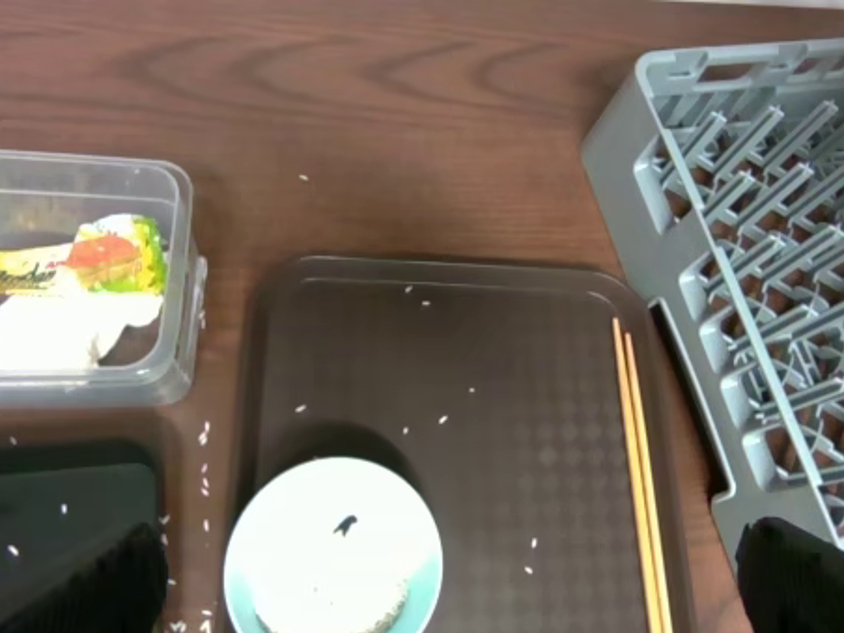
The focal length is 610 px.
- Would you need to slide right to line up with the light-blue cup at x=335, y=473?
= No
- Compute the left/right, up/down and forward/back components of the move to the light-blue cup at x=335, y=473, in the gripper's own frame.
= 7.2 cm to the left, 16.3 cm down, 22.1 cm forward
